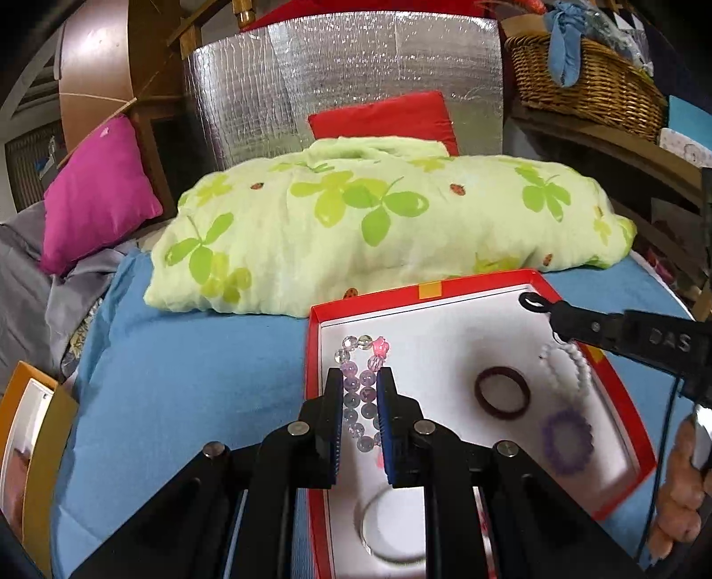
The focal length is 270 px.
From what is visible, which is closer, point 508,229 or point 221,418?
point 221,418

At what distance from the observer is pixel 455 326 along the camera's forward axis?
0.265 m

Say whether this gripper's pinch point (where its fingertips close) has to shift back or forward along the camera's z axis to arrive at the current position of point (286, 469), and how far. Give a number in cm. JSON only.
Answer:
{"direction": "back", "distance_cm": 6.8}

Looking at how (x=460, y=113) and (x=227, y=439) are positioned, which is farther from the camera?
(x=460, y=113)

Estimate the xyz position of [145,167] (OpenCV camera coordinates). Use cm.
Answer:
(-56.2, -36.9, 49.6)

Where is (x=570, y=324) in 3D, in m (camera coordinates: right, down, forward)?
(0.133, 0.012, 0.130)

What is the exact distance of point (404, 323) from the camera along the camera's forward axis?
0.916ft

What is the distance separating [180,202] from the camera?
1.421 feet

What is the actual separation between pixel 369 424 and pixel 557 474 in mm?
163

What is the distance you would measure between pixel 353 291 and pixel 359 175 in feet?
0.451

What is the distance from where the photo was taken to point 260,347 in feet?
0.943

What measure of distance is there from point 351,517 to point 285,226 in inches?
10.87

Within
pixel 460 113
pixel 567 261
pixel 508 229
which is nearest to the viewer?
pixel 508 229

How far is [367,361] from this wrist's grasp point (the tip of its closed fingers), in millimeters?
10

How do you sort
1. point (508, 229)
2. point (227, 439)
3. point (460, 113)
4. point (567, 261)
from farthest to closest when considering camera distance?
point (460, 113)
point (567, 261)
point (508, 229)
point (227, 439)

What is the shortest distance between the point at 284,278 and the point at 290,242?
3.9cm

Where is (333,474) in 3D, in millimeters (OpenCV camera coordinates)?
(-7, 51, 71)

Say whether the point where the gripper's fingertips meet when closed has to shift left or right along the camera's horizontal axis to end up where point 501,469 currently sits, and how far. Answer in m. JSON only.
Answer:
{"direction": "right", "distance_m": 0.040}

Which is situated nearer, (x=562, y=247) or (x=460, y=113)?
(x=562, y=247)

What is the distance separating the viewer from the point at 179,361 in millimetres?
284

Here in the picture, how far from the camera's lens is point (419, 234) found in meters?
0.275

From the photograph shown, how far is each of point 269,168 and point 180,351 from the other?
301mm

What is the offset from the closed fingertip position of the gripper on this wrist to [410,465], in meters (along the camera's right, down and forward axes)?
(0.016, 0.013, -0.060)

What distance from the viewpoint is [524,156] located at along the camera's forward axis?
761 millimetres

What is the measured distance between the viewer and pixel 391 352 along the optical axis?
25.4 cm

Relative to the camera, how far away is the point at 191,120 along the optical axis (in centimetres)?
61.8

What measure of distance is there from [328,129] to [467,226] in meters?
0.628
